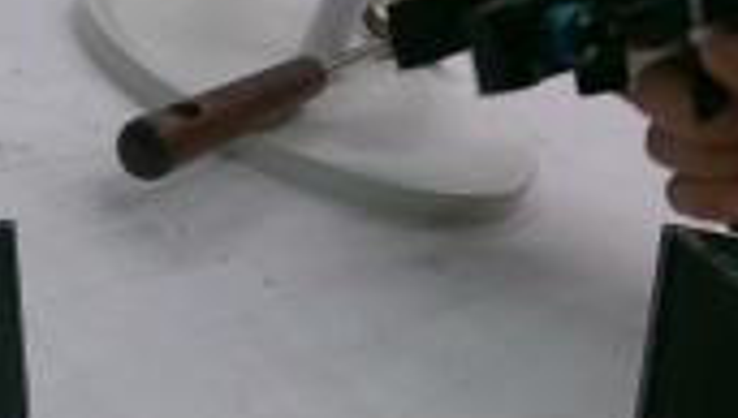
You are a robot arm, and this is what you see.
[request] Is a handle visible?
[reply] yes
